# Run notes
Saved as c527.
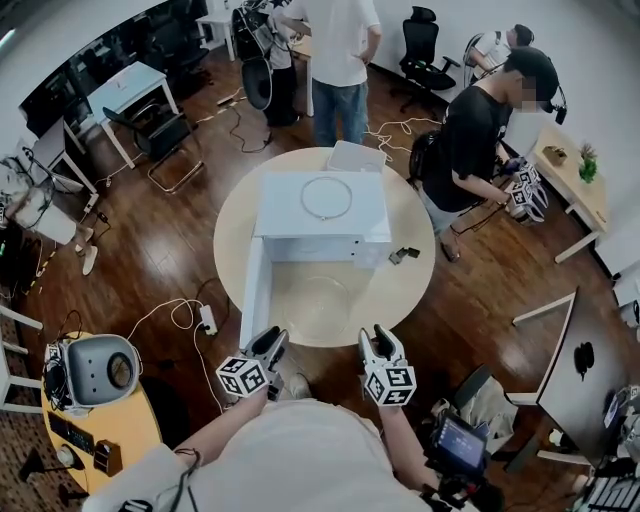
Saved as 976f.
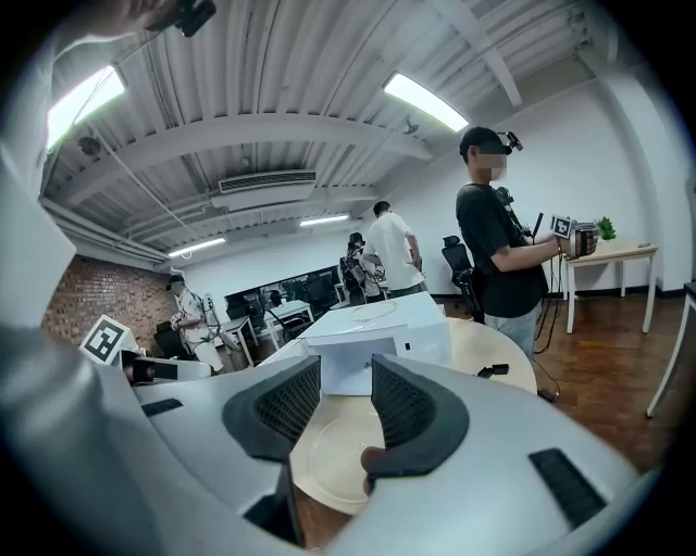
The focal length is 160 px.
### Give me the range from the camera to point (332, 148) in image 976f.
Around 2.16 metres.

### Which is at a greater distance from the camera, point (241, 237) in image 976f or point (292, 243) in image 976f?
I'd go with point (292, 243) in image 976f.

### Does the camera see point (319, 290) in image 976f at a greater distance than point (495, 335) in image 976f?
Yes.

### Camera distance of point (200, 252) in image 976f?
About 3.27 metres.

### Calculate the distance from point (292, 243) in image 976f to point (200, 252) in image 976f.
They're about 2.43 metres apart.

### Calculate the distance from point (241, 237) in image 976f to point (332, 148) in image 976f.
They're about 3.10 metres apart.

